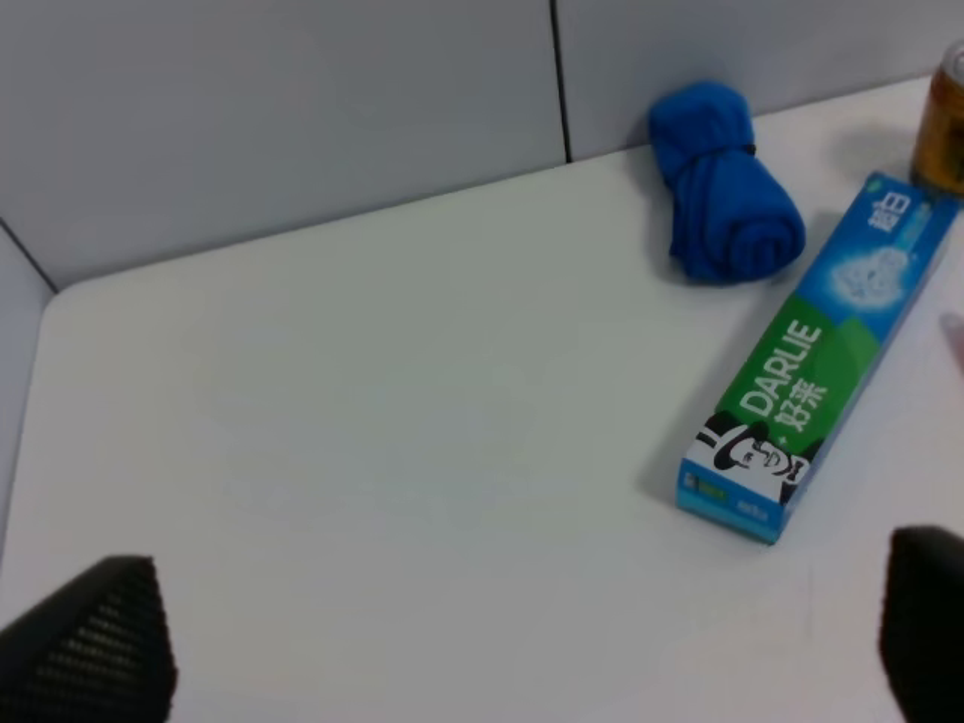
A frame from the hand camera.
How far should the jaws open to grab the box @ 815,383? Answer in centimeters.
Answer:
5.8 centimeters
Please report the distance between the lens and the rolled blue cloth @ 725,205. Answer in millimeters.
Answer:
548 millimeters
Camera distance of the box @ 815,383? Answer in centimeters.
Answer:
47.9 centimeters
